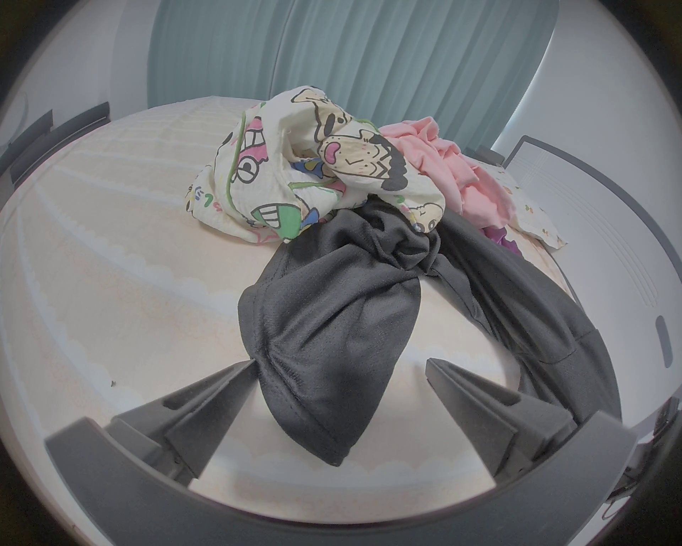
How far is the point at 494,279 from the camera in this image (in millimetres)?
126

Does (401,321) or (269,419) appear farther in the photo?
(401,321)

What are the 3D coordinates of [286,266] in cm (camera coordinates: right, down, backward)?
(-3.5, -0.4, -11.8)

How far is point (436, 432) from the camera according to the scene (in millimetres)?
83

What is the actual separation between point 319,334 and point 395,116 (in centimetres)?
153.4

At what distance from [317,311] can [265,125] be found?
4.37 inches

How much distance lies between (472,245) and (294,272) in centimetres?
14.4

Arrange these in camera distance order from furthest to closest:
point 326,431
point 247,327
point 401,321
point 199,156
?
point 199,156 > point 401,321 > point 247,327 > point 326,431

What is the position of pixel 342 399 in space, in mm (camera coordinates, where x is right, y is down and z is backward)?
(1, 61, -79)

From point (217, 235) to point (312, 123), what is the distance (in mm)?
105

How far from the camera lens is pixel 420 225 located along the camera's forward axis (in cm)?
12.4

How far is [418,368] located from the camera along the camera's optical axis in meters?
0.108

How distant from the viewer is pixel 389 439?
0.252 feet

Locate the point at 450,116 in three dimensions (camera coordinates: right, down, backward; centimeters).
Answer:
(80.3, -113.0, -95.2)

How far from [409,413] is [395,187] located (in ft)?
0.470

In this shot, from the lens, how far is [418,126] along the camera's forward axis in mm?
142

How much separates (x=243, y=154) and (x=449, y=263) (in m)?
0.182

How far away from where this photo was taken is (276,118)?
0.271 ft

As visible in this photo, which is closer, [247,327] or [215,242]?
[247,327]

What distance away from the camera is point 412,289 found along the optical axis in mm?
139

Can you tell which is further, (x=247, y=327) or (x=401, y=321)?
(x=401, y=321)

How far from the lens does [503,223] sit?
18.4 centimetres

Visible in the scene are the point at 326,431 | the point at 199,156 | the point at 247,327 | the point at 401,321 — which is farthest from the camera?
the point at 199,156
